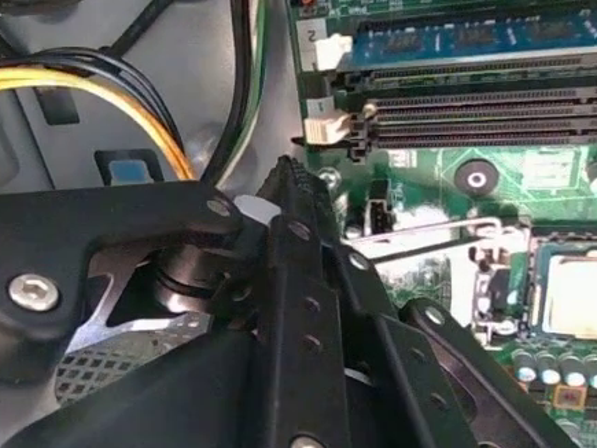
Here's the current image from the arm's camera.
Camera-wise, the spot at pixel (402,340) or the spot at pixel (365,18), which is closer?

the spot at pixel (402,340)

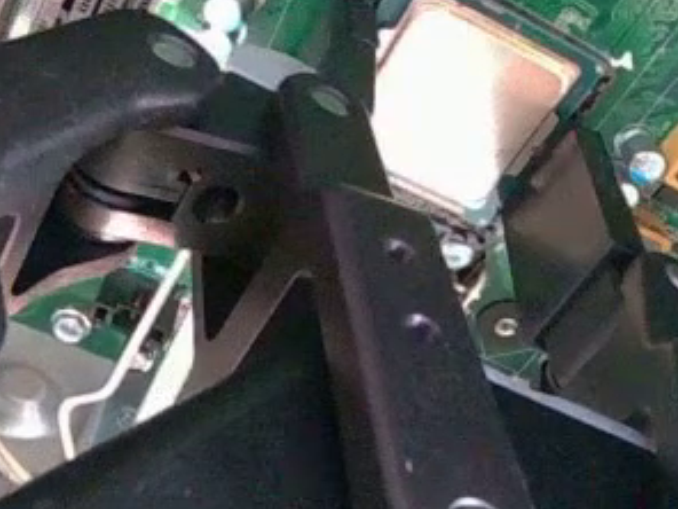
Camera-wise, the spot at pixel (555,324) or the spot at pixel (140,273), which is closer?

the spot at pixel (555,324)

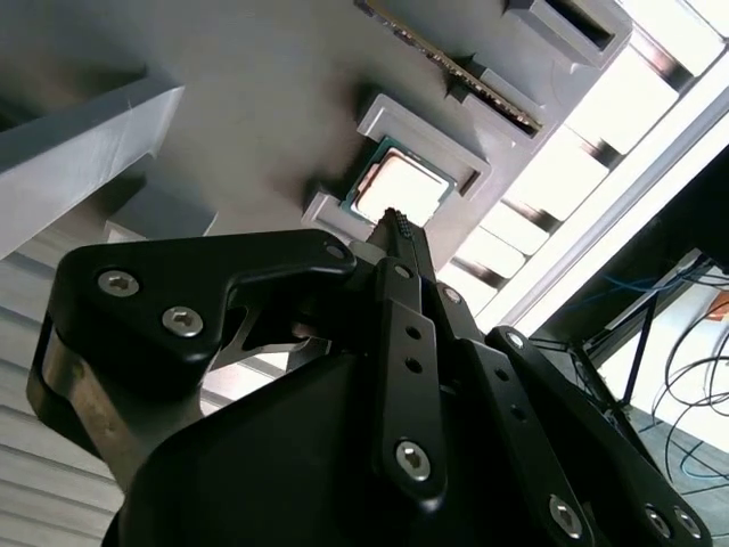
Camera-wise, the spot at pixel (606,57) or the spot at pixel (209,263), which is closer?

the spot at pixel (209,263)

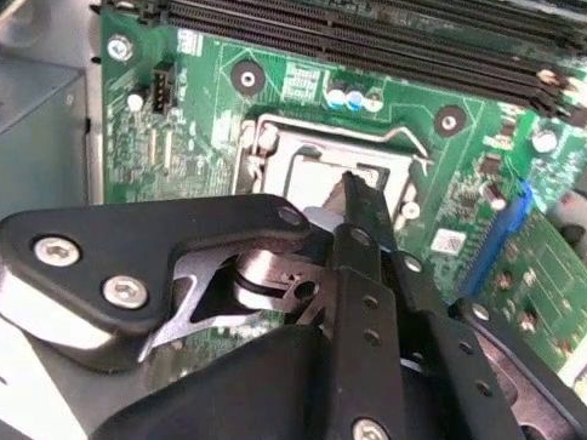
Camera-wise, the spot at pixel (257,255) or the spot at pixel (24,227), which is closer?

the spot at pixel (24,227)

